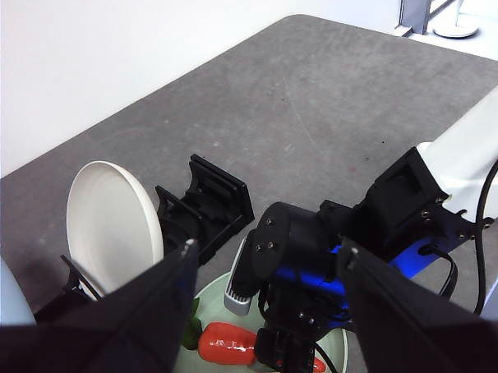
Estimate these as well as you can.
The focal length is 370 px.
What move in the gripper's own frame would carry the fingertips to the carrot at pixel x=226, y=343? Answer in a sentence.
That's 0.044 m left, 0.226 m down and 0.188 m forward.
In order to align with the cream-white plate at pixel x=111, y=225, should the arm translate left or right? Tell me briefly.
My answer: left.
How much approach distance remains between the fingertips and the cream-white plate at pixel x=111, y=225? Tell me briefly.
Approx. 0.327 m.
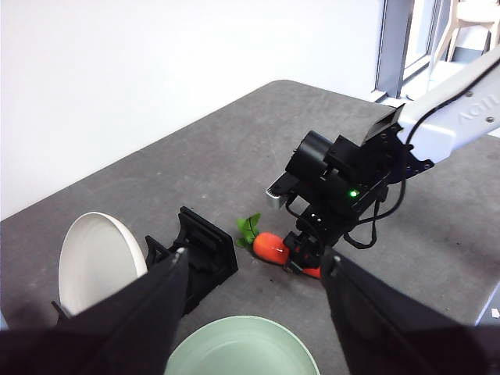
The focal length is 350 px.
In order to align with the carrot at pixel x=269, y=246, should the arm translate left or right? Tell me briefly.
My answer: right.
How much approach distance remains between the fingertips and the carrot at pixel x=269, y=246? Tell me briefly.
Approx. 0.377 m.
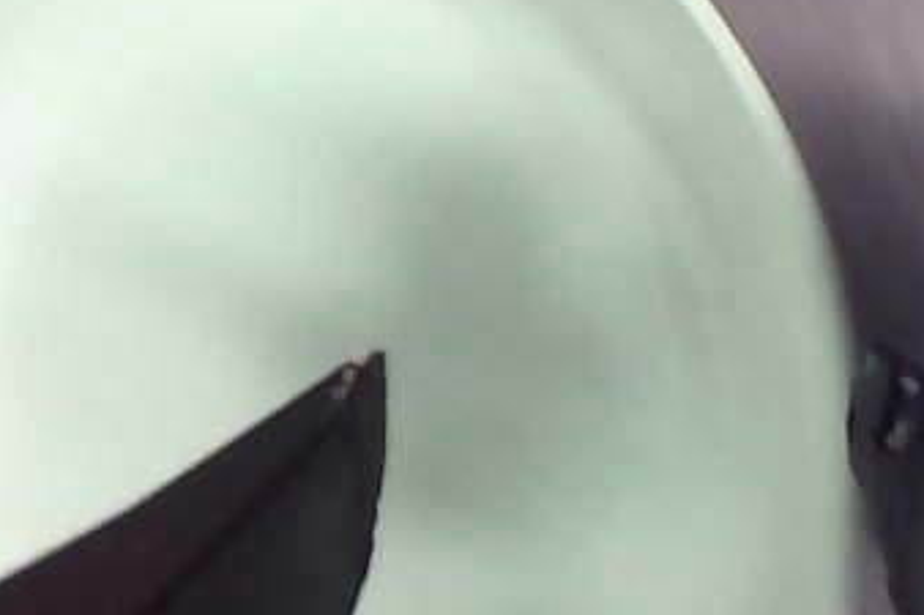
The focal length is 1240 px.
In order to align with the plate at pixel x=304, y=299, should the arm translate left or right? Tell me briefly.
My answer: left.
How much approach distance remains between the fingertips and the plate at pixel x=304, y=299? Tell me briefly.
Approx. 0.080 m.
